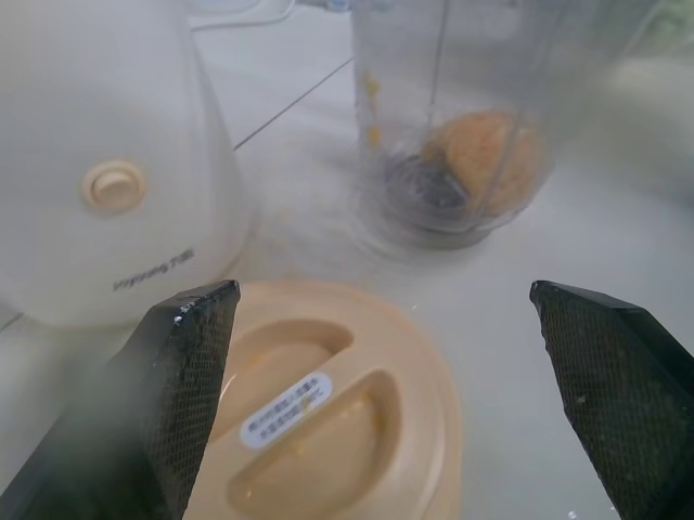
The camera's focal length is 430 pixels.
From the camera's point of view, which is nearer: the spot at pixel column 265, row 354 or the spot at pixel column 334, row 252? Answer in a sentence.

Between the spot at pixel column 265, row 354 and the spot at pixel column 334, row 252, the one more in the foreground is the spot at pixel column 265, row 354.

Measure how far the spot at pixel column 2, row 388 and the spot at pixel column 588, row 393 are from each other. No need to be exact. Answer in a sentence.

A straight line from the spot at pixel column 2, row 388 to the spot at pixel column 588, row 393 would be 23 cm long.

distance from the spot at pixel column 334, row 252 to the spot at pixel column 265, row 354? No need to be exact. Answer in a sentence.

The distance from the spot at pixel column 334, row 252 to the spot at pixel column 265, row 354 is 8 cm.

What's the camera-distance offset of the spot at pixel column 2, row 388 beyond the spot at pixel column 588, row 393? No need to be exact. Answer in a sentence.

The spot at pixel column 2, row 388 sits deeper in the scene than the spot at pixel column 588, row 393, by 11 cm.

